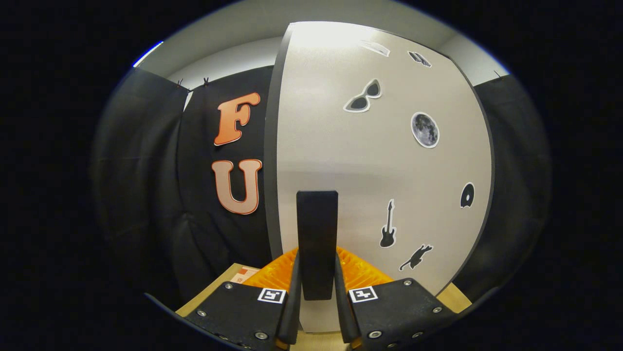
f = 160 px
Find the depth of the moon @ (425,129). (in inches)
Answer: Approximately 5.5in
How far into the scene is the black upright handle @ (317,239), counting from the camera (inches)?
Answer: Approximately 4.5in
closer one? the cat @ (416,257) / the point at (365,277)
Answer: The point at (365,277)
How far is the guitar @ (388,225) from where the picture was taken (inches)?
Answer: Approximately 5.8in
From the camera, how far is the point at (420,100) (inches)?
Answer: Approximately 5.3in
